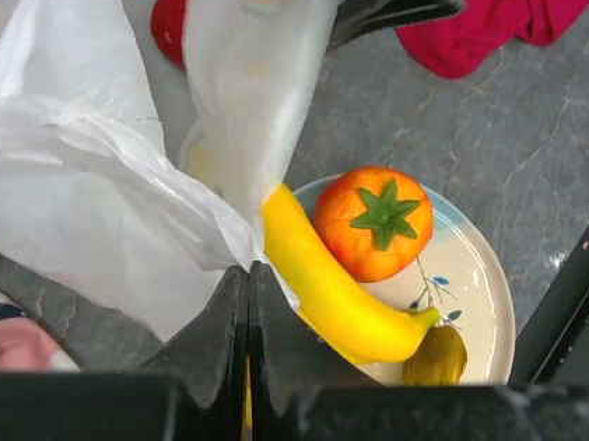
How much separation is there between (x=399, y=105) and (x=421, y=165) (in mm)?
54

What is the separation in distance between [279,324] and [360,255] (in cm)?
25.2

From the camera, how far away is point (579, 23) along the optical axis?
0.512 meters

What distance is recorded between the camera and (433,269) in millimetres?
416

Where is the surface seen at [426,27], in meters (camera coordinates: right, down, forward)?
(0.108, -0.160, 0.457)

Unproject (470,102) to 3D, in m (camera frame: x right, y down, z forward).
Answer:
(0.147, -0.099, 0.468)

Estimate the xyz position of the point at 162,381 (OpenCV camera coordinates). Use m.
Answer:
(-0.008, 0.010, 0.035)

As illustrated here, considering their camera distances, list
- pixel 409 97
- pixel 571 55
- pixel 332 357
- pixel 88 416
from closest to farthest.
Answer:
pixel 88 416
pixel 332 357
pixel 409 97
pixel 571 55

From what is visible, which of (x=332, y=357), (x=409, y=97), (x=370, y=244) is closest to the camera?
(x=332, y=357)

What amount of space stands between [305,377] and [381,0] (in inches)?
7.59

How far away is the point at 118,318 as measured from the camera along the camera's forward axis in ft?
1.218

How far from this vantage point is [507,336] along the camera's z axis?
41.0cm

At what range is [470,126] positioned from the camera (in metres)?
0.463

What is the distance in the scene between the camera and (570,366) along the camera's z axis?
428mm

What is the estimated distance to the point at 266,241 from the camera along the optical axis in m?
0.328

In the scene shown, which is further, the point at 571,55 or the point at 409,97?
the point at 571,55

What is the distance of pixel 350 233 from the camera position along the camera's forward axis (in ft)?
1.134

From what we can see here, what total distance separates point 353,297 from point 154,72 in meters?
0.236

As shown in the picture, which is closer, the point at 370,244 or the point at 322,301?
the point at 322,301

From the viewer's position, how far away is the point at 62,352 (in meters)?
0.346

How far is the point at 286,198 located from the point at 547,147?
260mm

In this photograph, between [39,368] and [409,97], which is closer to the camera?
[39,368]

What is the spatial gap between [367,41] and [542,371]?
29.6 cm
